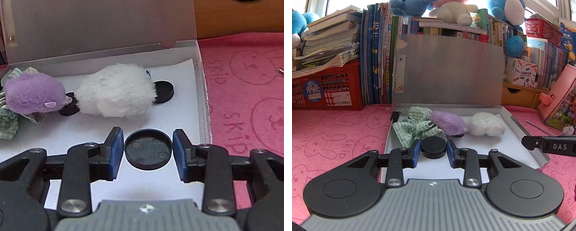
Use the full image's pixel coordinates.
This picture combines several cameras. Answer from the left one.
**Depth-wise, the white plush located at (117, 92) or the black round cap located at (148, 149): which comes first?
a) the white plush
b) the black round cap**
b)

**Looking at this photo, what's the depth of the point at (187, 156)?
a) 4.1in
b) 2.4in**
a)

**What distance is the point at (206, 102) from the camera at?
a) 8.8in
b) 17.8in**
a)

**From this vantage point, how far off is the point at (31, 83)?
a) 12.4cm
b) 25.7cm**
b)

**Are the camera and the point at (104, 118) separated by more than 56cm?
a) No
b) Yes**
a)

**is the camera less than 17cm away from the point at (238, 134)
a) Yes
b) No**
b)

